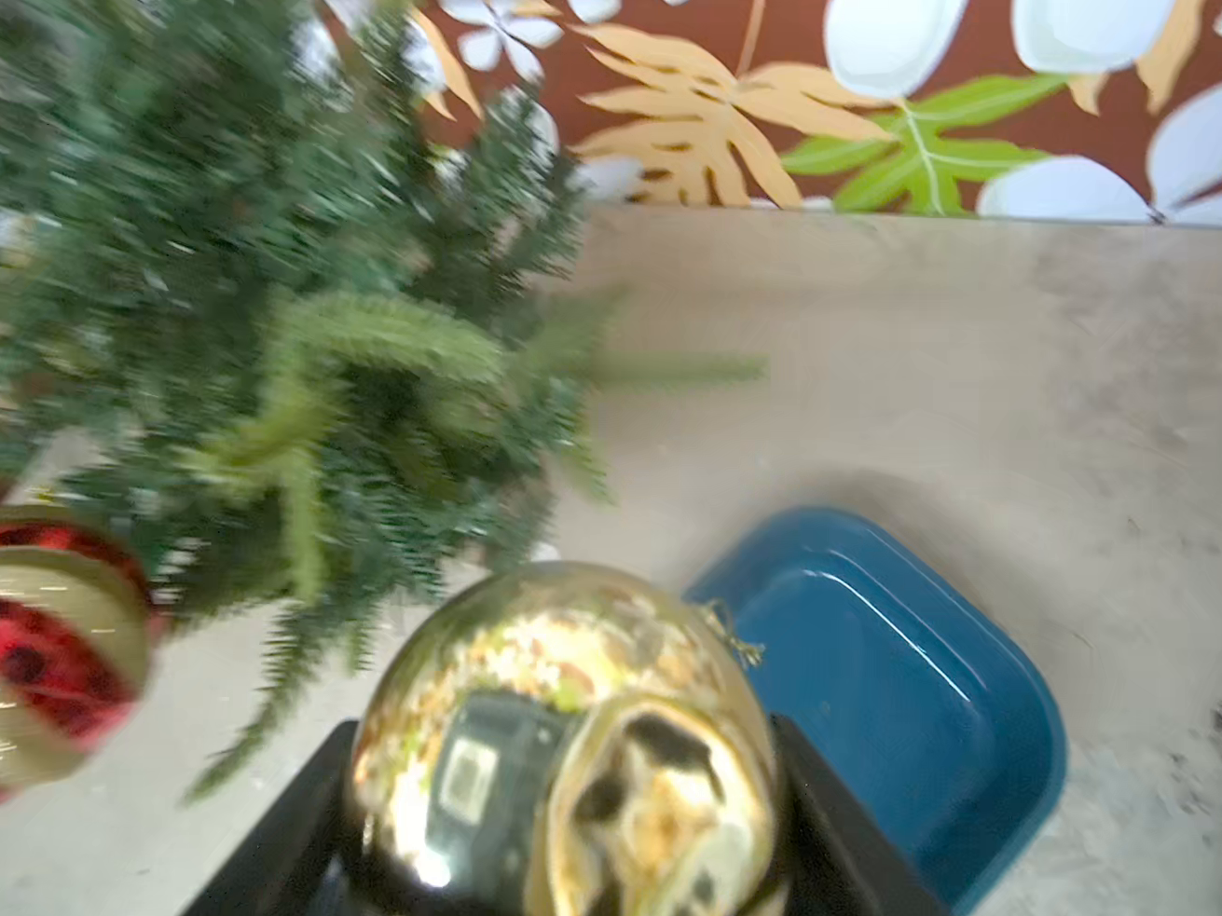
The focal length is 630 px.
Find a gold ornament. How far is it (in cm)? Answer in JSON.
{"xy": [564, 788], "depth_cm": 6.4}
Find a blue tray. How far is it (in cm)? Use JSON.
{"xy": [899, 679], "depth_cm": 35.6}
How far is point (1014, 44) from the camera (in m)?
0.405
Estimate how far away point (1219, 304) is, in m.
0.414
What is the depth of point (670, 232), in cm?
57.0
